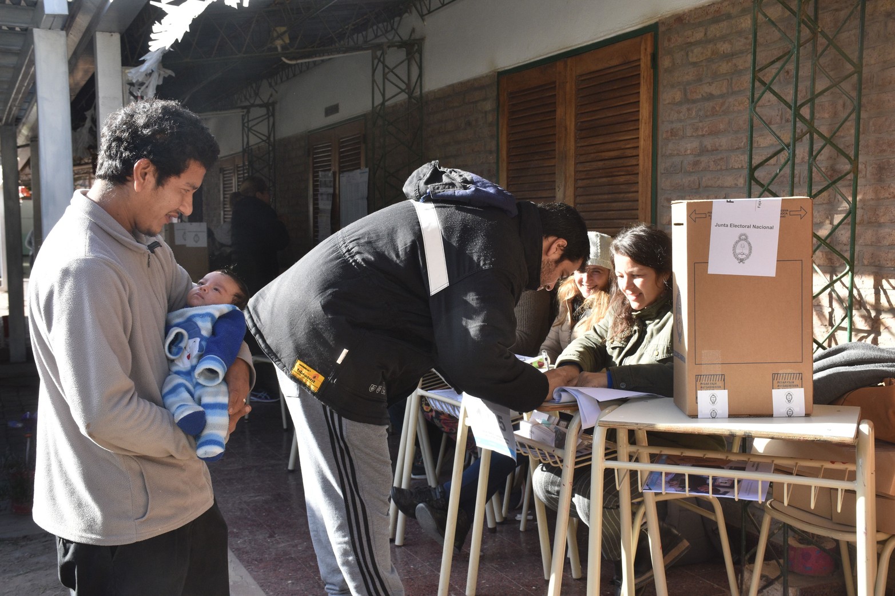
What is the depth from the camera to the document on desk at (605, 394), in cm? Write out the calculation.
Edges: (553, 392), (655, 394)
True size across the view ≈ 29.1 cm
Size in the image = √((655 − 553)² + (394 − 392)²) = 102 px
Focal length ≈ 780 px
Depth = focal length × true size ÷ size in the image = 780 × 29.1 ÷ 102 = 222.5 cm
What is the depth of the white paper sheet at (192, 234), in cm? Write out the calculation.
Edges: (173, 234), (206, 234)
True size across the view ≈ 32.4 cm
Size in the image = 206 − 173 = 33 px
Depth = focal length × true size ÷ size in the image = 780 × 32.4 ÷ 33 = 765.8 cm
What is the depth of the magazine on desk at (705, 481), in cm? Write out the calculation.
Edges: (650, 473), (770, 483)
True size across the view ≈ 33.1 cm
Size in the image = √((770 − 650)² + (483 − 473)²) = 120 px
Depth = focal length × true size ÷ size in the image = 780 × 33.1 ÷ 120 = 215.2 cm
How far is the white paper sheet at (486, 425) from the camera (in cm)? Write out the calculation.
Edges: (463, 392), (515, 459)
True size across the view ≈ 26.2 cm
Size in the image = √((515 − 463)² + (459 − 392)²) = 85 px
Depth = focal length × true size ÷ size in the image = 780 × 26.2 ÷ 85 = 240.4 cm
